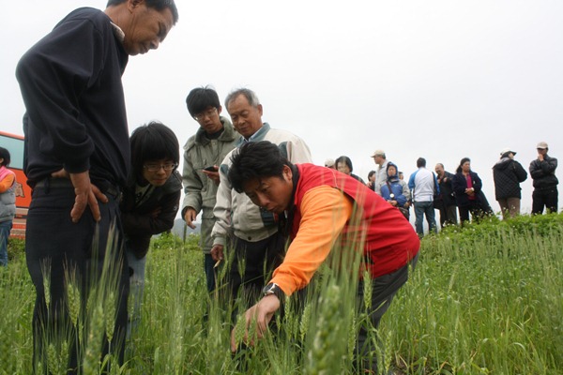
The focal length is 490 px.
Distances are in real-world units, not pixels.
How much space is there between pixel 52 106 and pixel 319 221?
43.9 inches

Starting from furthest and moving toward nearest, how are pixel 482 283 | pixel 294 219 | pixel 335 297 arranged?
pixel 482 283, pixel 294 219, pixel 335 297

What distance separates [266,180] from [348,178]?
40cm

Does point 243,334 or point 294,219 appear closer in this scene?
point 243,334

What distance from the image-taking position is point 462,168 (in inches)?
452

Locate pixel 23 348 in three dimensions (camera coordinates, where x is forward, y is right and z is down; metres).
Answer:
(2.30, -1.21, 0.75)

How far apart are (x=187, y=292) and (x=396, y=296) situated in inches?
63.3

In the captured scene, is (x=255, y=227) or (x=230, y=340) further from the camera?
(x=255, y=227)

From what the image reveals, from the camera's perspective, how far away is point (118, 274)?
2.02 meters

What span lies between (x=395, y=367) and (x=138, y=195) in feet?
5.79

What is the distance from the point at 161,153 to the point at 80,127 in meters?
0.82

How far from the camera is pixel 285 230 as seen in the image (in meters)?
2.81

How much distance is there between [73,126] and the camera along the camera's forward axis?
178 centimetres

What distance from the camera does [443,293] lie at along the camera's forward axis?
3.44 m

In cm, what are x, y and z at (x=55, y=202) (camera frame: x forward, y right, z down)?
(192, -88, 6)

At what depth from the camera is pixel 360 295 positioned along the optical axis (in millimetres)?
2520

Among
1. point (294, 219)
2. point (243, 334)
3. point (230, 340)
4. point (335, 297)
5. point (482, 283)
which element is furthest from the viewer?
point (482, 283)

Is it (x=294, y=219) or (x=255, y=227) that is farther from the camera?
(x=255, y=227)

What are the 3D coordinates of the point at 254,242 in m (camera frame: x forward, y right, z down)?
(3.24, -0.18, 0.36)

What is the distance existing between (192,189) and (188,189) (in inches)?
1.5

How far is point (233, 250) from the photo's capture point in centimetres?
263

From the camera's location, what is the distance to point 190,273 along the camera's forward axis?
2.51 m

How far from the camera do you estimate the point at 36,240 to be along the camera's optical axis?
1.89m
